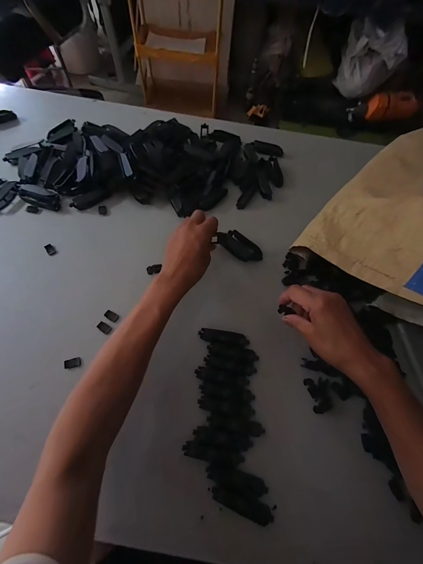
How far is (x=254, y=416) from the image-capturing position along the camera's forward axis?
339 millimetres

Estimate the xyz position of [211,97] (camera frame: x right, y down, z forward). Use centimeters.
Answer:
(-0.1, -101.7, 138.3)

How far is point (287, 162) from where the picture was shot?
55.8 centimetres

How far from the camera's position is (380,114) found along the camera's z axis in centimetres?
140.5

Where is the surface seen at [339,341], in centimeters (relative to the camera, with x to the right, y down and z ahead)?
(14.4, 6.6, 28.0)

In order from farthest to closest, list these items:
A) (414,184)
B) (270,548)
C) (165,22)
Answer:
(165,22) > (414,184) > (270,548)

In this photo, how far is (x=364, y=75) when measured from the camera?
1.28m

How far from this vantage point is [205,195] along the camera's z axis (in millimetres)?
491

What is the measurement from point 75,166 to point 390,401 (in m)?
0.62

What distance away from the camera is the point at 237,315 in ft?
1.32

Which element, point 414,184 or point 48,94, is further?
point 48,94

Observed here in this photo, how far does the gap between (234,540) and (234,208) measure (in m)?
0.49

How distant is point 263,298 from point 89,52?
2.28 meters

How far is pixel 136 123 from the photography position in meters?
0.59

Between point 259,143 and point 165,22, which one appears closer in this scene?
point 259,143

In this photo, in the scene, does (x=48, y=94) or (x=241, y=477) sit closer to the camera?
(x=241, y=477)

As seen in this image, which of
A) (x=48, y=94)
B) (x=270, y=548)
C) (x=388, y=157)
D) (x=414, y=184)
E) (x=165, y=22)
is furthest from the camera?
(x=165, y=22)

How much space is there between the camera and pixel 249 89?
1573 mm

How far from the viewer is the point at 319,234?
42.9 centimetres

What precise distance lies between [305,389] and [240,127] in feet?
1.93

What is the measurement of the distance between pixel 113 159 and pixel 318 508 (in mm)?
631

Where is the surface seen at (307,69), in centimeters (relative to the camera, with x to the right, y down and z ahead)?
(51.5, -113.6, 134.1)

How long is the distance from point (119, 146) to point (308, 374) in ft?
1.82
